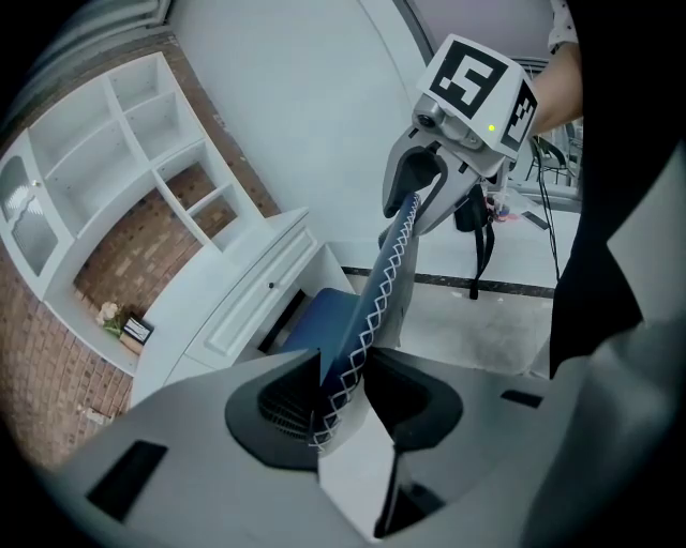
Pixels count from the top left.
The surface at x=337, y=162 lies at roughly 27.6 inches from the camera.
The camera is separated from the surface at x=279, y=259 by 20.4 inches.
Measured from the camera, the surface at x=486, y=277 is 28.6 inches away.
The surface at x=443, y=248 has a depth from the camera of 30.1 inches.
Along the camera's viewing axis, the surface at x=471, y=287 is 31.3 inches out.
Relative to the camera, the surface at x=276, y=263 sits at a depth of 20.0 inches.
